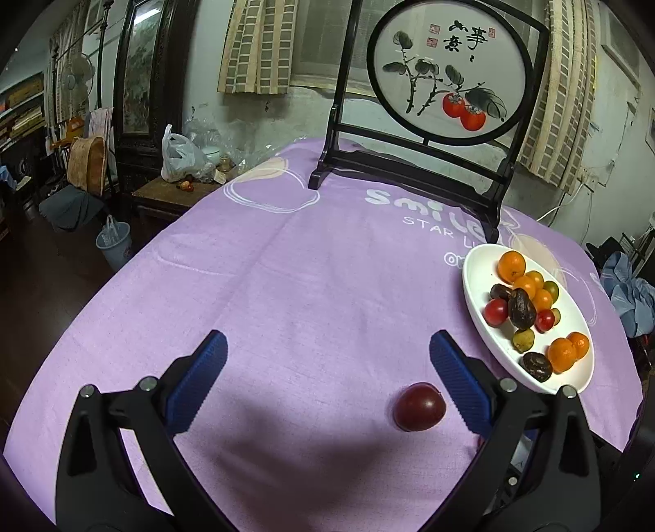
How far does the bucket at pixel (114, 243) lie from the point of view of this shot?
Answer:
97.1 cm
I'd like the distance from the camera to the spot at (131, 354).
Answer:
14.8 cm
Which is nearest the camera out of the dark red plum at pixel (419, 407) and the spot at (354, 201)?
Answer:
the dark red plum at pixel (419, 407)
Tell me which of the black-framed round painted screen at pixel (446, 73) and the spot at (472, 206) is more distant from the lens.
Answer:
the spot at (472, 206)
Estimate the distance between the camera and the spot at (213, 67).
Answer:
89.8 cm
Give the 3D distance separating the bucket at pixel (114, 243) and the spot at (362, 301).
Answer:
137.0 cm
